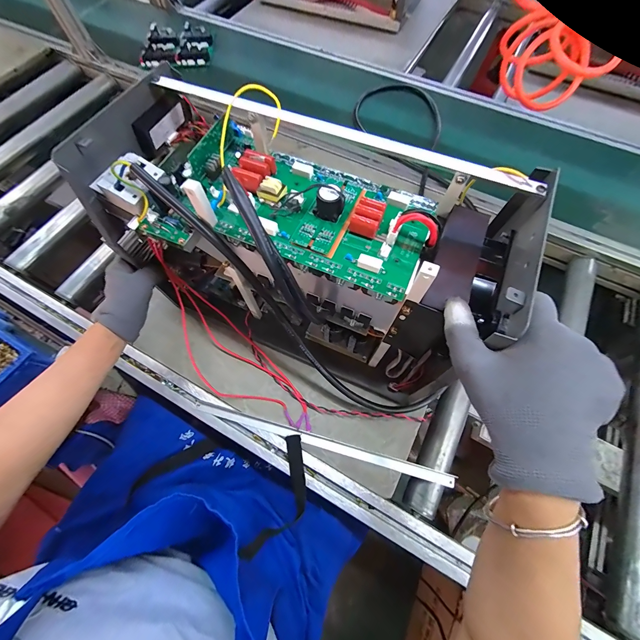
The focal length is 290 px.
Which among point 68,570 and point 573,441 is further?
point 68,570

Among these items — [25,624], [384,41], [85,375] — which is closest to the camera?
[25,624]

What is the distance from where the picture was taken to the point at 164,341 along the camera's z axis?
1.715ft

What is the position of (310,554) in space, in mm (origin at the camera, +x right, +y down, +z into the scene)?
(-15, 368, 455)

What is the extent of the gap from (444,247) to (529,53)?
0.29 metres

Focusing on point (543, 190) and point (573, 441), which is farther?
point (543, 190)

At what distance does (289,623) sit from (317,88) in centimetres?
123.2

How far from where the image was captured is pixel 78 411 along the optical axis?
350mm

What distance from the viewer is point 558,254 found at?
628 mm

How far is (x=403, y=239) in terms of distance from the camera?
291mm

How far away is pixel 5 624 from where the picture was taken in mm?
164

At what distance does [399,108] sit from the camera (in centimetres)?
73.8

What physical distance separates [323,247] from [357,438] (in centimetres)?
30.9

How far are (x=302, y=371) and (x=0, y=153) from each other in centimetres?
96.2

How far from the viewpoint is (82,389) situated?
352mm

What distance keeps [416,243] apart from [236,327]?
341mm

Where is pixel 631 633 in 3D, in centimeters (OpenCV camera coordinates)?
(40.2, 40.5, 37.4)

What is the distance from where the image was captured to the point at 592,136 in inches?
27.58

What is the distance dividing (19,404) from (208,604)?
0.29 meters

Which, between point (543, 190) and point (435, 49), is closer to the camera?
point (543, 190)

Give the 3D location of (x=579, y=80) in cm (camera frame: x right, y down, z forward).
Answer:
(31.5, -29.0, 35.1)

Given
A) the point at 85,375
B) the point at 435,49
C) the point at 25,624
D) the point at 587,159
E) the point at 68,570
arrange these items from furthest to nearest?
the point at 435,49
the point at 587,159
the point at 85,375
the point at 68,570
the point at 25,624

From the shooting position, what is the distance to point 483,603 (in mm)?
236
